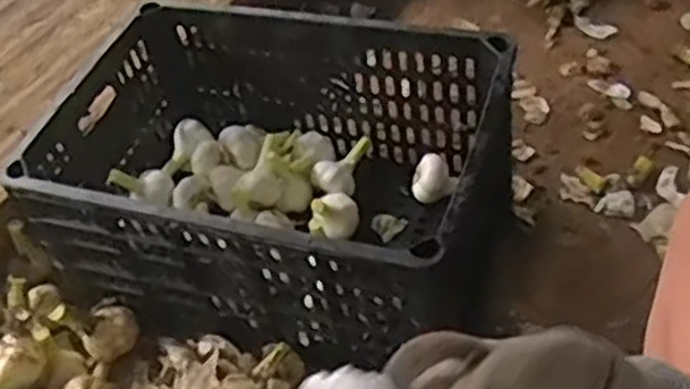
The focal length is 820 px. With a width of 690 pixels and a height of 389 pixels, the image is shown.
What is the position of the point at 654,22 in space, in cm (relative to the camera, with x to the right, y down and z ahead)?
(44.5, -24.8, 117.8)

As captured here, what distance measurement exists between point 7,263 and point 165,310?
214mm

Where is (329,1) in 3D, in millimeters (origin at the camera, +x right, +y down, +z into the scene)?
(-25, -298, 1271)

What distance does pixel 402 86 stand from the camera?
2.959 ft

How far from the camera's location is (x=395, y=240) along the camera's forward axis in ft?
3.068

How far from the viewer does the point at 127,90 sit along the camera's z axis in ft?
3.121

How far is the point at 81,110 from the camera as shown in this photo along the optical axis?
885mm

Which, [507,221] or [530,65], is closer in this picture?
[507,221]

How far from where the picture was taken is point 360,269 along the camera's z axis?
68.6 cm

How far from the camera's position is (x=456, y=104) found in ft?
2.944

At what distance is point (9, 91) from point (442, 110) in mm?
576

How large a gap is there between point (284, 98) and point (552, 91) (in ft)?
1.230

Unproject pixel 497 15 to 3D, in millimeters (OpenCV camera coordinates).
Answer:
(229, -268, 1225)

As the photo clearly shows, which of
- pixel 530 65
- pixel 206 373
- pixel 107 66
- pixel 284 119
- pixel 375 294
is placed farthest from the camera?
pixel 530 65

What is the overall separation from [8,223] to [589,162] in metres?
0.687

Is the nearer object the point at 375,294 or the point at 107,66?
the point at 375,294

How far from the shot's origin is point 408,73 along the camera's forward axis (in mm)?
889

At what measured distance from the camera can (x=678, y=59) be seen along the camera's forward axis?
1117 mm

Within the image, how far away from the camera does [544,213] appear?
0.962m

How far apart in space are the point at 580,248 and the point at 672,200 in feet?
0.411

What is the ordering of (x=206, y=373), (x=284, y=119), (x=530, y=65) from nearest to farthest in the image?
(x=206, y=373) → (x=284, y=119) → (x=530, y=65)

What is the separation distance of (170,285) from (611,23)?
0.740 m

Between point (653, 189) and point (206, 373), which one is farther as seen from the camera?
point (653, 189)
